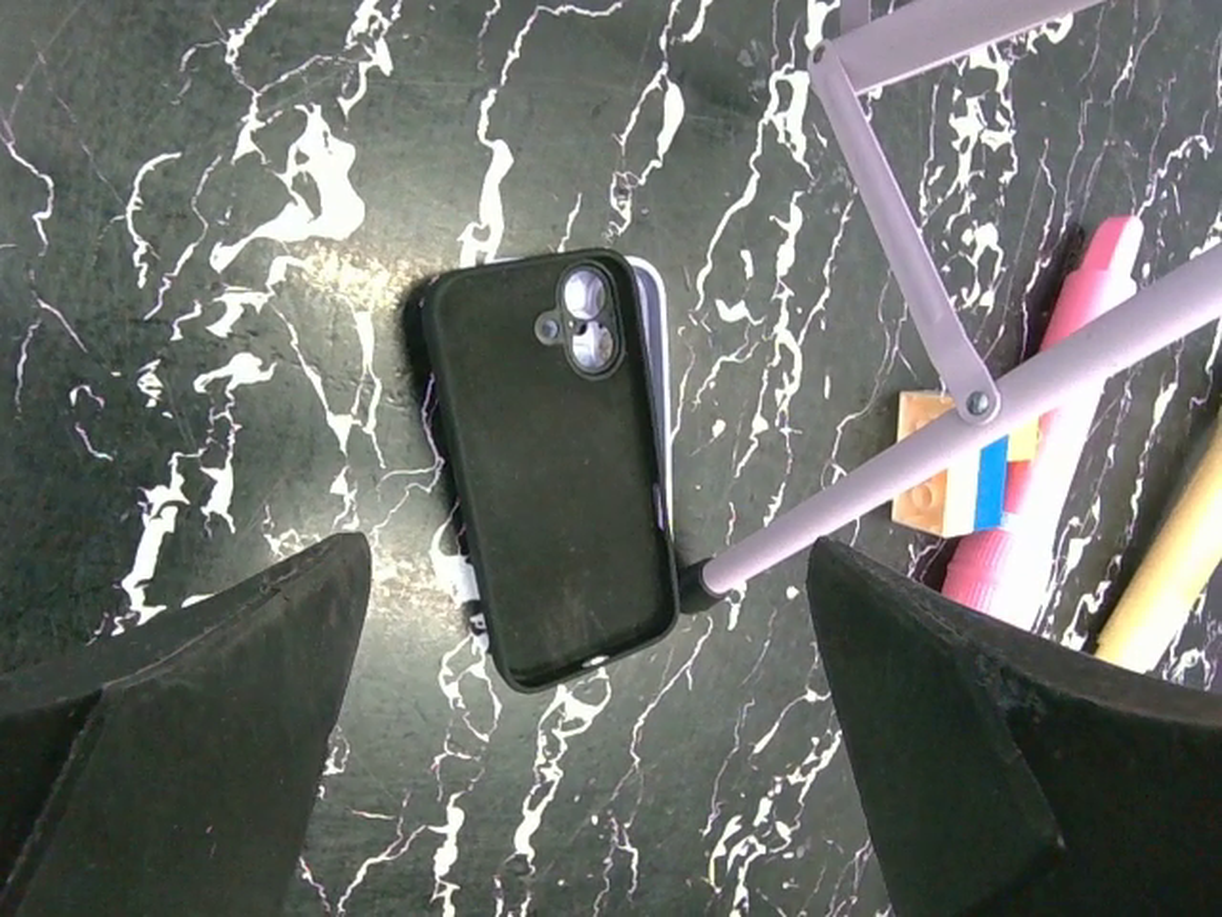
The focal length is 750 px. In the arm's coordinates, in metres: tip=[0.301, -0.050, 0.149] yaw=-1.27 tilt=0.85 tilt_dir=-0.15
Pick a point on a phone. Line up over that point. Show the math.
Phone: pixel (537, 344)
Where the gripper would land: (427, 472)
Offset right in the picture ≈ 0.035 m
Offset up in the picture ≈ 0.044 m
Picture right, in the arm's axes = (cos(yaw), sin(yaw)) = (cos(-1.27), sin(-1.27)) = (0.296, -0.955)
Picture up, in the arm's axes = (-sin(yaw), cos(yaw)) = (0.955, 0.296)
Move = offset right × picture right + offset up × picture up = 0.035 × (0.296, -0.955) + 0.044 × (0.955, 0.296) = (0.052, -0.020) m
Target = tip + move = (0.301, -0.050) + (0.052, -0.020) = (0.353, -0.070) m
Distance to move = √(0.052² + (-0.020)²) = 0.056 m
Lined up before moving (within 0.02 m)? 0.056 ≥ 0.02, so no
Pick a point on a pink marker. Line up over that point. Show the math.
Pink marker: pixel (999, 568)
Where the gripper would land: (427, 472)
Offset right in the picture ≈ 0.263 m
Offset up in the picture ≈ -0.057 m
Picture right, in the arm's axes = (cos(yaw), sin(yaw)) = (cos(-1.27), sin(-1.27)) = (0.296, -0.955)
Picture up, in the arm's axes = (-sin(yaw), cos(yaw)) = (0.955, 0.296)
Move = offset right × picture right + offset up × picture up = 0.263 × (0.296, -0.955) + (-0.057) × (0.955, 0.296) = (0.023, -0.268) m
Target = tip + move = (0.301, -0.050) + (0.023, -0.268) = (0.324, -0.318) m
Distance to move = √(0.023² + (-0.268)²) = 0.269 m
Lined up before moving (within 0.02 m)? 0.269 ≥ 0.02, so no
